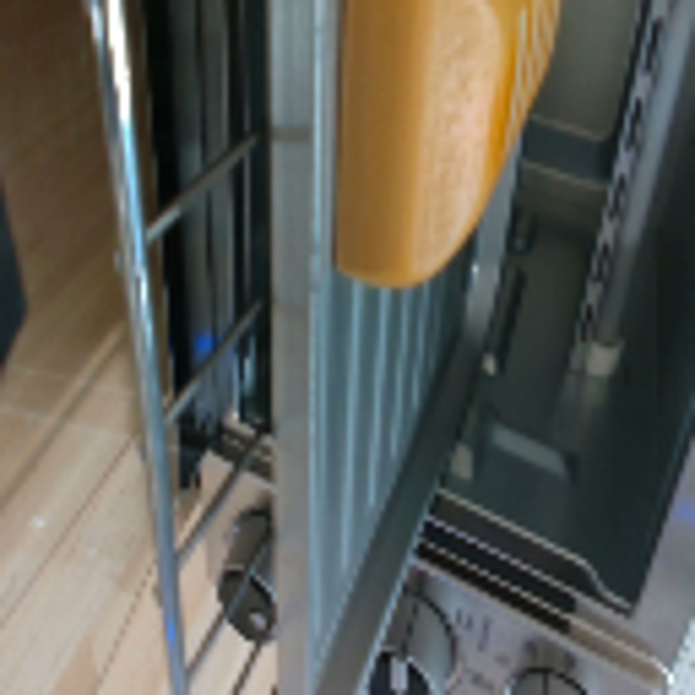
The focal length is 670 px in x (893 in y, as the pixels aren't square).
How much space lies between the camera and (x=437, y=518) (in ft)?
0.902

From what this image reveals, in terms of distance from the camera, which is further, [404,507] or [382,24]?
[404,507]

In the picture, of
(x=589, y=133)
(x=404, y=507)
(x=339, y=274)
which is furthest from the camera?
(x=589, y=133)

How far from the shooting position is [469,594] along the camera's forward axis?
0.267m

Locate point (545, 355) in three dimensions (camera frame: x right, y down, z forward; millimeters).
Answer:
(99, 4, 338)

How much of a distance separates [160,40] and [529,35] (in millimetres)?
124

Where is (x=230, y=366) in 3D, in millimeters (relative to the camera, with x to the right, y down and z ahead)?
(-52, 7, 296)

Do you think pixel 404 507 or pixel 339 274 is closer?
pixel 339 274

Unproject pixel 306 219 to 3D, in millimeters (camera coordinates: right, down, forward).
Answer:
(-8, -18, 125)

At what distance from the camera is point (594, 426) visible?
30.8 centimetres

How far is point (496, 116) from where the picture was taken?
138 millimetres

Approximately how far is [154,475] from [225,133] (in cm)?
14.5

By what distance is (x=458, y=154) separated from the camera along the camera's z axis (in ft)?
0.447

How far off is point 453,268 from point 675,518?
107 millimetres

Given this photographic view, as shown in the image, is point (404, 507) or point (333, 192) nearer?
point (333, 192)

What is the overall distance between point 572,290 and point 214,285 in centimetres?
20.9

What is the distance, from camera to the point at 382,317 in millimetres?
193

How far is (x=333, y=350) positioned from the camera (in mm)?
158

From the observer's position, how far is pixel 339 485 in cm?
18.5

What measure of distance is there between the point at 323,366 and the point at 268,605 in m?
0.160

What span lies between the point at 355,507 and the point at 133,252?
127mm

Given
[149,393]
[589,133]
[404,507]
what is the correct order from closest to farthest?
1. [149,393]
2. [404,507]
3. [589,133]

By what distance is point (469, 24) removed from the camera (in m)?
0.126
